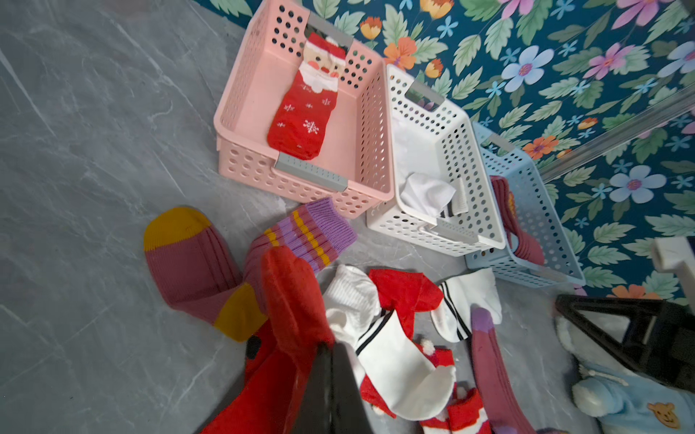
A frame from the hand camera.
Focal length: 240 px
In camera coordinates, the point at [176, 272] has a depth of 23.2 cm.
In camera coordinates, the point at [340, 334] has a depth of 24.3 cm.
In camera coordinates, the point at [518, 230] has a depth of 44.6 cm.
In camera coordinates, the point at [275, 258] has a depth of 12.2 cm.
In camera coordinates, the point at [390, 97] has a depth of 39.0 cm.
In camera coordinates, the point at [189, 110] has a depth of 31.2 cm.
